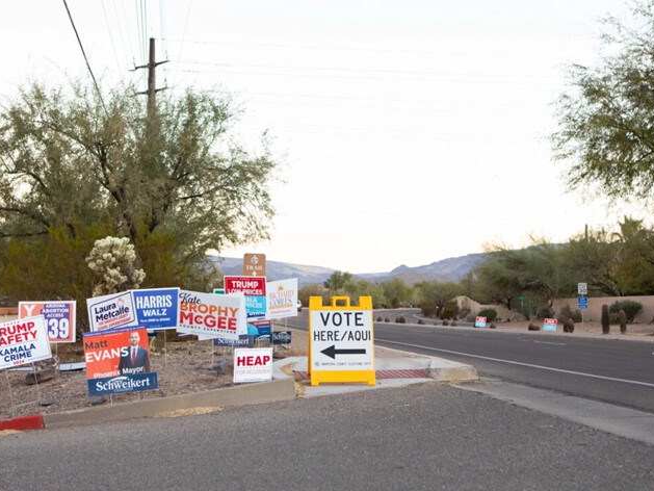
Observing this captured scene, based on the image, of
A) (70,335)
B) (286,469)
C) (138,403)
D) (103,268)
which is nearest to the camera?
(286,469)

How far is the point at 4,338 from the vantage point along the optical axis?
13.0 meters

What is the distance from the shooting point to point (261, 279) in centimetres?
1894

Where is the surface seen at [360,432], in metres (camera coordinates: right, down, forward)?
(0.37, 2.09, 8.94)

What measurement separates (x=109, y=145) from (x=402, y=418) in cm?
1960

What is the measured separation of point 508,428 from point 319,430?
2133 mm

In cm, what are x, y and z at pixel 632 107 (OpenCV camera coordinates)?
(1157, -522, 3042)

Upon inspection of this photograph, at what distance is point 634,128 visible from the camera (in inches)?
1180

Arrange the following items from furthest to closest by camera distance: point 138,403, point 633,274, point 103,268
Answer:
point 633,274 > point 103,268 > point 138,403

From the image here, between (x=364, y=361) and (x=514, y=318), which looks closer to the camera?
(x=364, y=361)

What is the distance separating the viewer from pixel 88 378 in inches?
481

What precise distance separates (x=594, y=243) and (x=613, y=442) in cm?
5294

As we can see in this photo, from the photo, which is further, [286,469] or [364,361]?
[364,361]

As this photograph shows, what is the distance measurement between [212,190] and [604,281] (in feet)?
130

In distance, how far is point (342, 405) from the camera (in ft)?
36.8

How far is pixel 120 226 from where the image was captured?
27101 millimetres

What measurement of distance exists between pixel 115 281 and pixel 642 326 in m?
33.1

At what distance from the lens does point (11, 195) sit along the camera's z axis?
27.2 meters

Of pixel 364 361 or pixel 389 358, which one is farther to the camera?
pixel 389 358

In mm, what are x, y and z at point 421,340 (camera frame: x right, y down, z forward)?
(3685, 3708, 31141)

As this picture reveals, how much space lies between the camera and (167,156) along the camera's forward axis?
2886cm

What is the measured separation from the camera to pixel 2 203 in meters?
27.2

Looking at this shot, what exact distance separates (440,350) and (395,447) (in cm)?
1704
